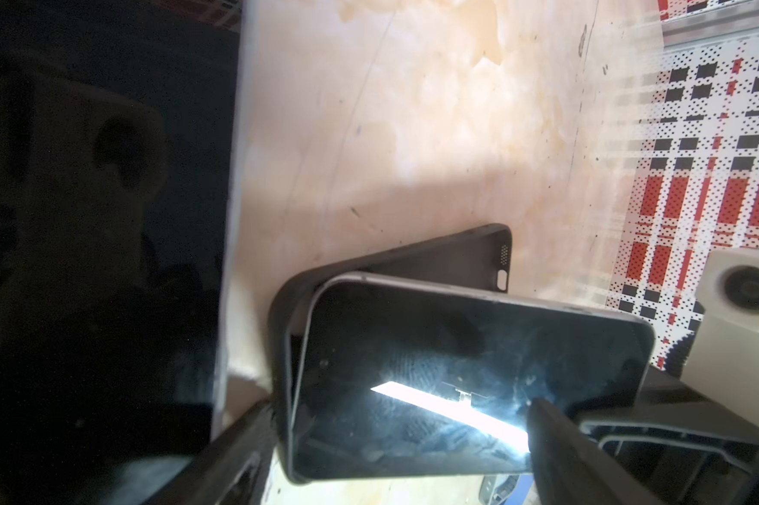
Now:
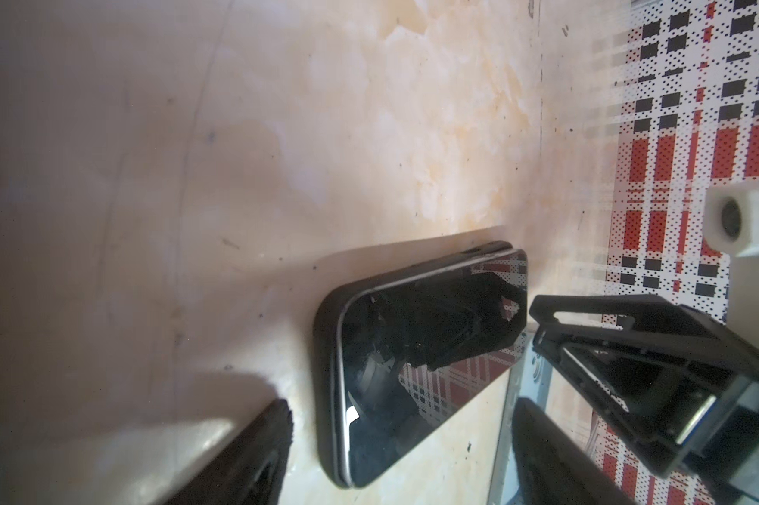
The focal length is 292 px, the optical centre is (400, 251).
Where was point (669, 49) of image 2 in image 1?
[693, 96]
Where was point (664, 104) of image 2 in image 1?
[682, 147]
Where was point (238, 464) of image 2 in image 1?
on the gripper
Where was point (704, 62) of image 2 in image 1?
[724, 113]
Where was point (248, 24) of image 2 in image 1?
[392, 49]
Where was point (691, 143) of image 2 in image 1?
[702, 187]
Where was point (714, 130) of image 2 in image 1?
[725, 178]
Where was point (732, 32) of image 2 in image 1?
[754, 89]
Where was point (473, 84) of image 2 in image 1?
[528, 109]
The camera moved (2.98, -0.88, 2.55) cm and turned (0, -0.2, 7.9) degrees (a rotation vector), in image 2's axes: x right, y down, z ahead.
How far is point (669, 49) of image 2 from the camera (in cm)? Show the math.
In image 1: (693, 96)
Lens distortion: small, but non-square pixels can throw off triangulation
Depth by eye: about 46.3 cm
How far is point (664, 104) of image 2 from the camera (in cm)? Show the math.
In image 1: (682, 147)
Lens distortion: small, but non-square pixels can throw off triangulation
Depth by eye: about 47.6 cm
